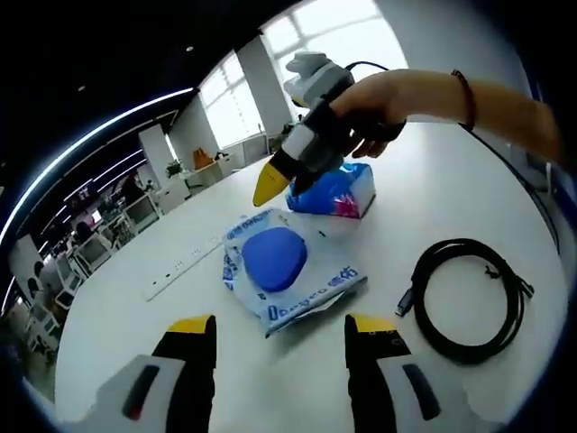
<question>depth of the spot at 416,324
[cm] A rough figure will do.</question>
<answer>around 11 centimeters</answer>
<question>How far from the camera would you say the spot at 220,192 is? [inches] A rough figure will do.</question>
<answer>around 28 inches</answer>
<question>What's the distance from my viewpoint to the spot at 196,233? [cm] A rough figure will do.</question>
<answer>around 42 centimeters</answer>
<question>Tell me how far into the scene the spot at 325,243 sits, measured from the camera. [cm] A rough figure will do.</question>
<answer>around 22 centimeters</answer>
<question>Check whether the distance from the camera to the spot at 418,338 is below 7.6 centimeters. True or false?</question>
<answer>false</answer>
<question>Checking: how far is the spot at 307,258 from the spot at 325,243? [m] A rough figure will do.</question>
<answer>around 0.03 meters</answer>
